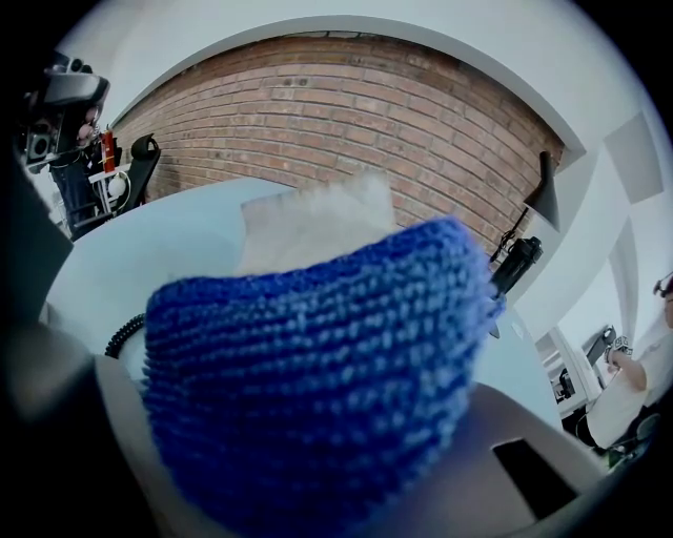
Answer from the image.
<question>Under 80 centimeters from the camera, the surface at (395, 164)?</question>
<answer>Yes.</answer>
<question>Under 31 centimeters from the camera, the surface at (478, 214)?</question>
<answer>No.</answer>
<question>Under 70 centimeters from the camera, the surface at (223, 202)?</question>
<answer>Yes.</answer>
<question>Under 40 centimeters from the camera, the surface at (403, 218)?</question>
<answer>No.</answer>
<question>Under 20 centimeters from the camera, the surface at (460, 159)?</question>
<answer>No.</answer>
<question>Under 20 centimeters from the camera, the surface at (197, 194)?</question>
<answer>No.</answer>
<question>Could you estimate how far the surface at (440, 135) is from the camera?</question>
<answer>Roughly 38.5 centimeters.</answer>
